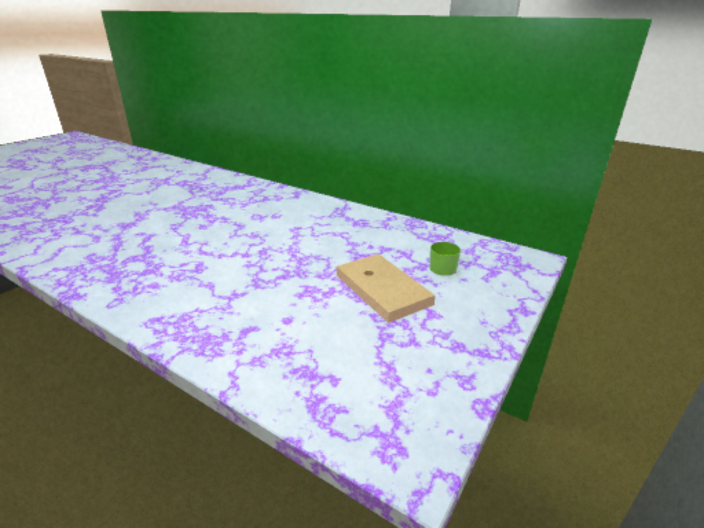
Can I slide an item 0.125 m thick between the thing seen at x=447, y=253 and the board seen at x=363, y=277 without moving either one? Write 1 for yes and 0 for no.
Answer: 0
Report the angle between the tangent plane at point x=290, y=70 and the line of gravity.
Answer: 0 degrees
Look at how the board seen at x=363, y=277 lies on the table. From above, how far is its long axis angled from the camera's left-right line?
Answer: 58 degrees
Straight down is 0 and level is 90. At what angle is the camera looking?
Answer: 60 degrees
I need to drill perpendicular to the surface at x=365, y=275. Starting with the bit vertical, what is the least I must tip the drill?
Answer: 3 degrees
